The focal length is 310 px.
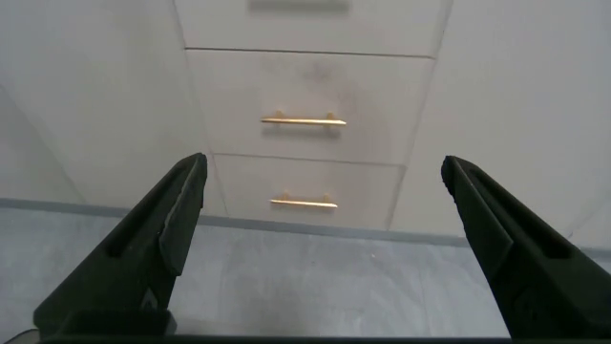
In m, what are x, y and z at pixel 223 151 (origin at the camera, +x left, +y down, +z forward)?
(0.180, -0.042, 0.699)

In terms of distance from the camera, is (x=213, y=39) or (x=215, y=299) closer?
(x=213, y=39)

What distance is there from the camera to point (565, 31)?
46.9 centimetres

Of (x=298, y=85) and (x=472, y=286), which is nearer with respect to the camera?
(x=298, y=85)

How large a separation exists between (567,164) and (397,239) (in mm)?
417

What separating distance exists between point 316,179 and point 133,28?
1.502 feet

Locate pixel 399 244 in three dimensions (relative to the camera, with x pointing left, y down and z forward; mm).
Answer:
(-260, 203, 858)

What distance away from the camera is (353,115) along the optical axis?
602mm

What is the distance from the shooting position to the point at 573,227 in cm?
78.2

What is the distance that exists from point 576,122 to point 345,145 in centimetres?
42.5

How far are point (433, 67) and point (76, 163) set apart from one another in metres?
0.848

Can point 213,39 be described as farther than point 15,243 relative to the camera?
No

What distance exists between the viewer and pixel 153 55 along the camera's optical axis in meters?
0.557

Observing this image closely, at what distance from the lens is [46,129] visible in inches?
27.95

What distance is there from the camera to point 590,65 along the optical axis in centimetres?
50.0

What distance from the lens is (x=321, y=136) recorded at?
64.4 centimetres

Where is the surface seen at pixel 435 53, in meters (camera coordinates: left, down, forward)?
(-0.214, -0.189, 0.509)

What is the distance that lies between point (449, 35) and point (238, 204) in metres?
0.609

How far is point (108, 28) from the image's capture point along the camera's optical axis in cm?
52.8

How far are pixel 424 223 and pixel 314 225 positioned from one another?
291mm

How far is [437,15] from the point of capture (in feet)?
1.539
